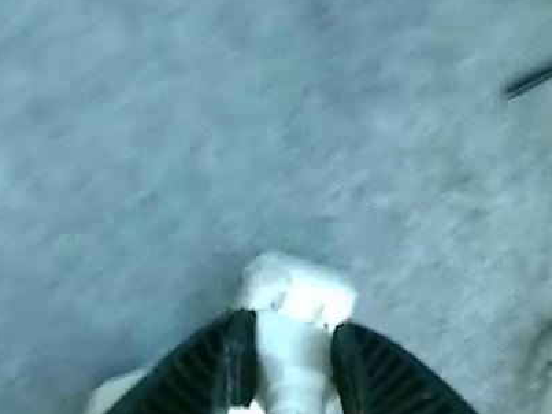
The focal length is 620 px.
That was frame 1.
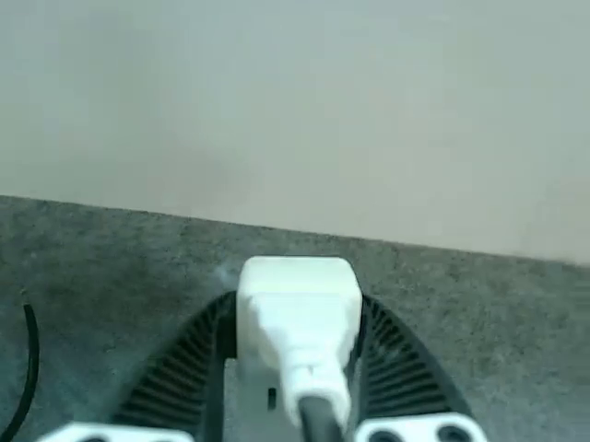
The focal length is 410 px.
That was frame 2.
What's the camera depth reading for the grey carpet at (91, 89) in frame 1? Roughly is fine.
19 cm
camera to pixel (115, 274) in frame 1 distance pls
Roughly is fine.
19 cm
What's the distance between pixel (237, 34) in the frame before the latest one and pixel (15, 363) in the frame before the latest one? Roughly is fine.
12 cm
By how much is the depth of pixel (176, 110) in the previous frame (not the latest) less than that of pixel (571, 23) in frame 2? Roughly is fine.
3 cm
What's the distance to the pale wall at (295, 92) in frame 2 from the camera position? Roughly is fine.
25 cm
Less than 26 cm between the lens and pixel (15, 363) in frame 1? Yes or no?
Yes
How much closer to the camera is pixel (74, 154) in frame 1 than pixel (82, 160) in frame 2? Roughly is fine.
10 cm
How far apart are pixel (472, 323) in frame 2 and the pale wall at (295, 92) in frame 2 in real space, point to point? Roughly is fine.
20 cm
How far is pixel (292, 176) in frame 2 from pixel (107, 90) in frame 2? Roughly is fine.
13 cm
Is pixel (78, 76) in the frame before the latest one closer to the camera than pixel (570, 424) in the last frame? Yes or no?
Yes
